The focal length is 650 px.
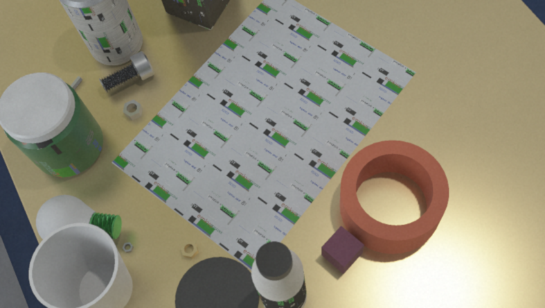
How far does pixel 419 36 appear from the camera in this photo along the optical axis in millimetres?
777

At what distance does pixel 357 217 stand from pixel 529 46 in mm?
309

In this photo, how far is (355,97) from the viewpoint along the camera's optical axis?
2.460 feet

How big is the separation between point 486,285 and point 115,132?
17.22 inches

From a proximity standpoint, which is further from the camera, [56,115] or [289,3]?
[289,3]

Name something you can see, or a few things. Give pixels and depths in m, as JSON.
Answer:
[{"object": "cube", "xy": [342, 249], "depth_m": 0.647}, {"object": "bottle", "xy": [279, 276], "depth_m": 0.531}, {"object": "jar", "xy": [50, 124], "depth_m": 0.649}]

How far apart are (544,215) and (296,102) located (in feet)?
0.958

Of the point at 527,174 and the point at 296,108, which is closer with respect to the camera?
the point at 527,174

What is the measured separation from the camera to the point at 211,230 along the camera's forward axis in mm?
698

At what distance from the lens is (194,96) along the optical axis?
0.767 meters

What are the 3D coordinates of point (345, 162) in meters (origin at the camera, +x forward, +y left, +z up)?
(0.718, -0.080, -0.009)

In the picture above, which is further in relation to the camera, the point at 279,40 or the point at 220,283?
the point at 279,40

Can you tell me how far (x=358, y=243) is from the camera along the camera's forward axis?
649mm

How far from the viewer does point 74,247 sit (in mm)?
643

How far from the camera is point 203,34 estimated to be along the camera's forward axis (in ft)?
2.633

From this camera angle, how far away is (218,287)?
668 mm

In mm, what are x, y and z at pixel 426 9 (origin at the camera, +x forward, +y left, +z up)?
(792, -186, 175)

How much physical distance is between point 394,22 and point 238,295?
375 mm
